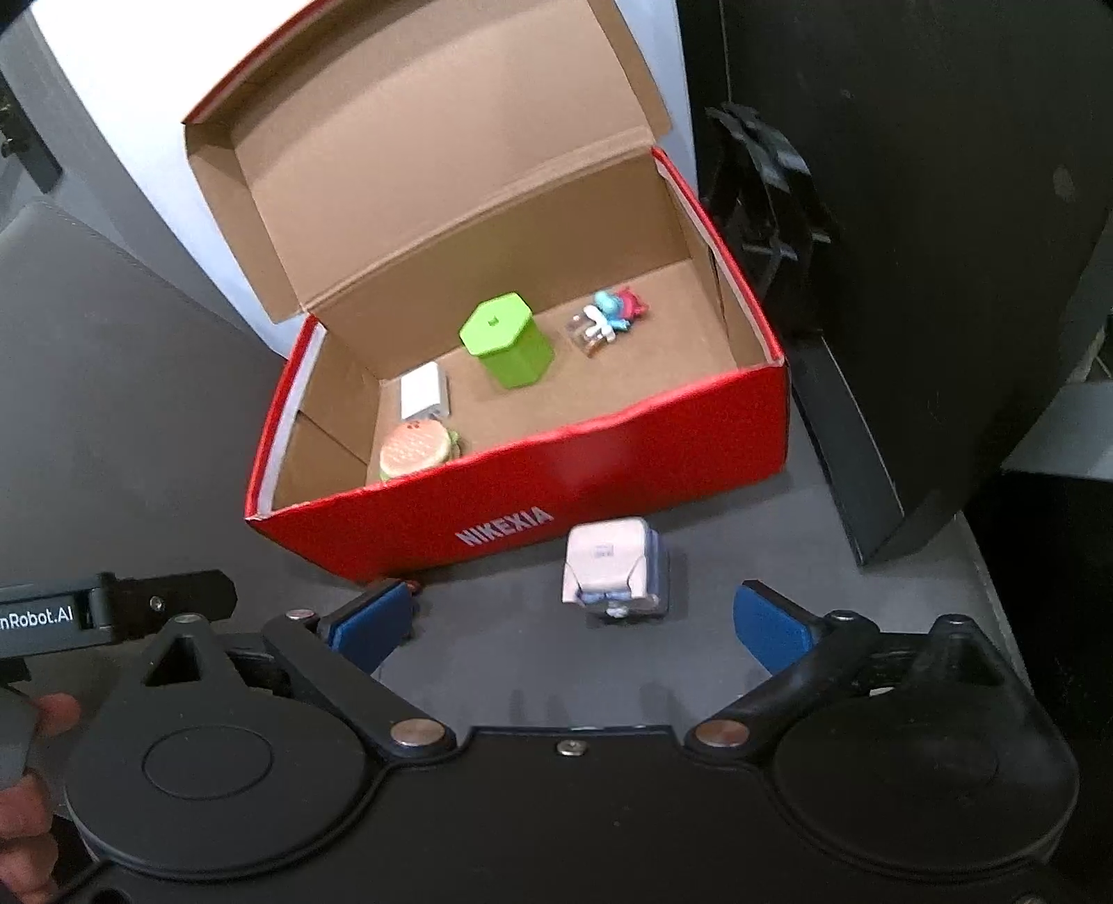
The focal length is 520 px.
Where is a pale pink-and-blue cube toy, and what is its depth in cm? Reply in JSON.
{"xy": [611, 569], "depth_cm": 23.3}
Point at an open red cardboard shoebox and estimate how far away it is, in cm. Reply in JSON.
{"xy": [626, 452], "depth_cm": 22.5}
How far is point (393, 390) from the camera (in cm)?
43.7
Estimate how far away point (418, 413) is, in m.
0.378
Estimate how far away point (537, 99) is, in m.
0.280
